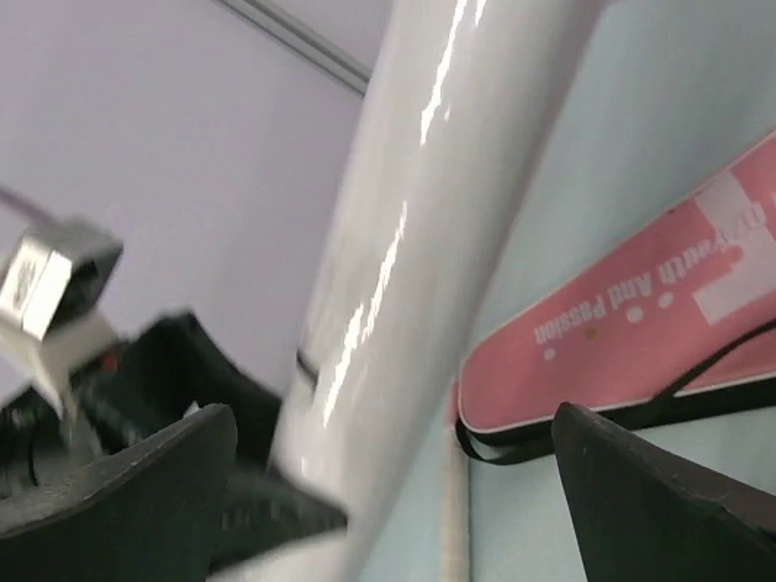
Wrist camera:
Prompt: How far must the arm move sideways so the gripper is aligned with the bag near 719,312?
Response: 20 cm right

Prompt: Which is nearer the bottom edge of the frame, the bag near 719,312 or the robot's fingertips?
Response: the robot's fingertips

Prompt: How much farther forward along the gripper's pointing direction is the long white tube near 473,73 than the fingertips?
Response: 10 cm

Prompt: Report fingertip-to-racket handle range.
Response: 36 cm

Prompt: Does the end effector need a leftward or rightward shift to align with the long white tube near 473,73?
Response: right

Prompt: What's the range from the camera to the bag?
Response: 35 cm

